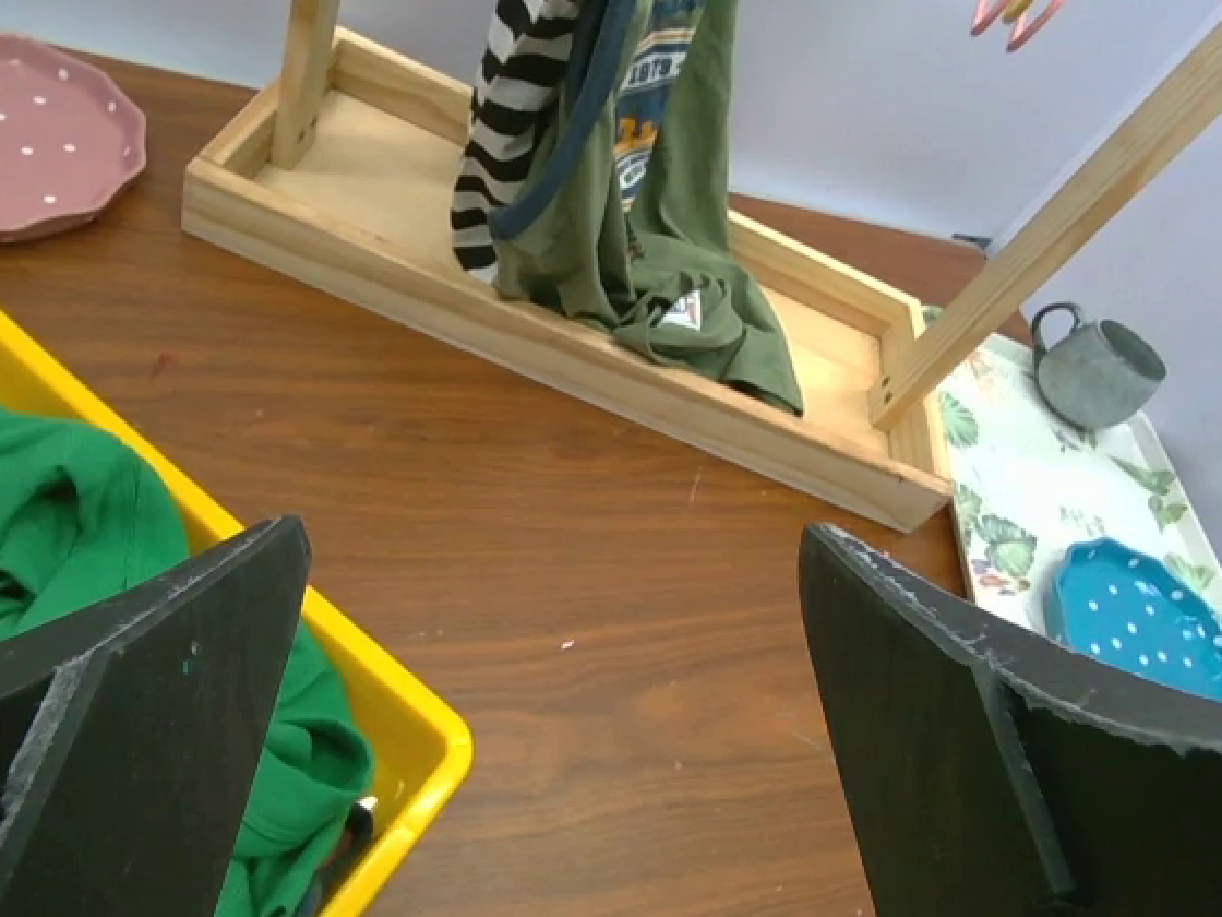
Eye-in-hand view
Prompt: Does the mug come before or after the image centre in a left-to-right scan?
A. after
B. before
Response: A

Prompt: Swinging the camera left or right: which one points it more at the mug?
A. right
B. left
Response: A

